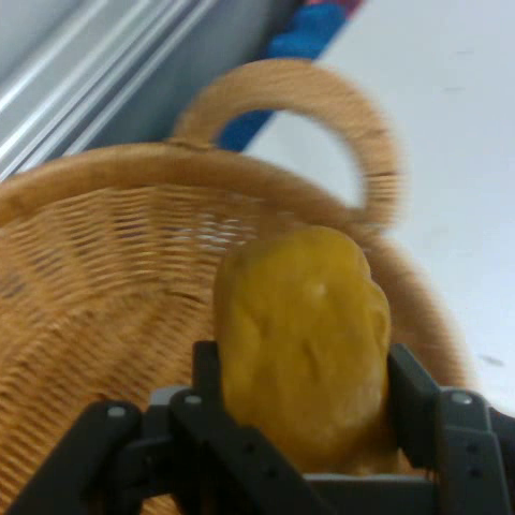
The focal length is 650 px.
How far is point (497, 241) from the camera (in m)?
0.37
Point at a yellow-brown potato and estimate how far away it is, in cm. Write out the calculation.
Position in the image: (304, 343)
Opposite edges: (219, 354), (388, 346)
Apparent size = sqrt((388 - 219)^2 + (354 - 346)^2) = 169 px
Real size: about 4.1 cm
Depth = focal length * real size / apparent size = 650 * 4.1 / 169 = 15.8 cm
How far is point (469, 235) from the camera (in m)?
0.37
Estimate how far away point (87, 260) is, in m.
0.34
